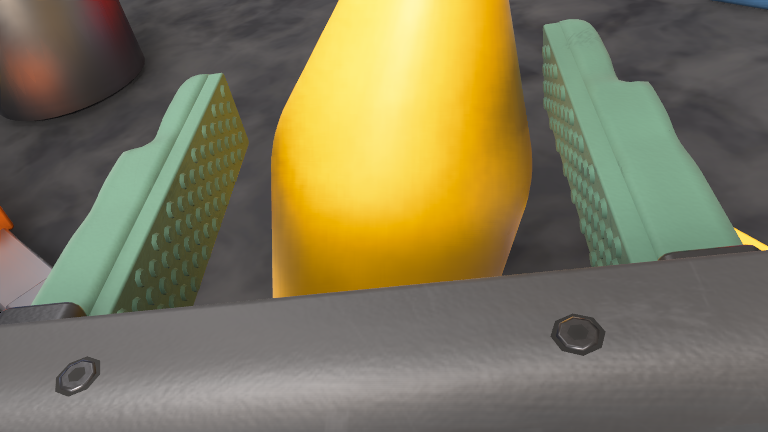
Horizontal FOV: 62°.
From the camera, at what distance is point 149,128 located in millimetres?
410

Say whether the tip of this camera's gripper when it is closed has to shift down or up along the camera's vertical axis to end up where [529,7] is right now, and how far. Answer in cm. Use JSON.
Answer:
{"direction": "up", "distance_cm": 11.5}

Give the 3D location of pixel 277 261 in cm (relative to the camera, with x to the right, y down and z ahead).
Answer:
(-2.7, 1.2, 16.5)

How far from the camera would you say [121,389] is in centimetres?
6.4

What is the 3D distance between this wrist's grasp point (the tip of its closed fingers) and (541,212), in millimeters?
155

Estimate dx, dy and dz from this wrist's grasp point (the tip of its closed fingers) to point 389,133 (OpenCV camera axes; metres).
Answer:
(0.001, 0.014, -0.024)

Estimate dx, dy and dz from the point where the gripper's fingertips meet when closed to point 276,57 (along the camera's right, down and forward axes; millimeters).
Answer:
(-77, -83, 308)

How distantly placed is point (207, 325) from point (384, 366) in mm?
21

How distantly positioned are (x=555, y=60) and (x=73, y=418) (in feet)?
0.338

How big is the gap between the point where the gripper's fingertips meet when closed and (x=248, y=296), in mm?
154

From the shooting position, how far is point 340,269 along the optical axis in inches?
5.65

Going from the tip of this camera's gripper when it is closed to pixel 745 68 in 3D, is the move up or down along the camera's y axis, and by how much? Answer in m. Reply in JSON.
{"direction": "up", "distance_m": 0.049}

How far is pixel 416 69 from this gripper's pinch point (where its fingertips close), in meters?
0.030

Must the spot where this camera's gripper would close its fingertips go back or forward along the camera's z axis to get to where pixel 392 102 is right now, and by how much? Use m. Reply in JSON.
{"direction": "back", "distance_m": 0.026}

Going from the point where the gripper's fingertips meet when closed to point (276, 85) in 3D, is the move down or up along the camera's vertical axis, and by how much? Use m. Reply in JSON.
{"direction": "up", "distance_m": 0.056}

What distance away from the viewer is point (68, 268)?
0.101 m

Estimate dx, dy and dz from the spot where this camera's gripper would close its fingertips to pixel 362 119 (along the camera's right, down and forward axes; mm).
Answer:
(-5, 11, -23)

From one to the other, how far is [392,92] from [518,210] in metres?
0.044

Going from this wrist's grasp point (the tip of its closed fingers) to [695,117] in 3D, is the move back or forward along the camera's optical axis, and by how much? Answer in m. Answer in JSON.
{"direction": "forward", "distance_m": 0.168}

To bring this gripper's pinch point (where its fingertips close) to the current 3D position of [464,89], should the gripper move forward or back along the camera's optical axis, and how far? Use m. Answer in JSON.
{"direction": "back", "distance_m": 0.026}
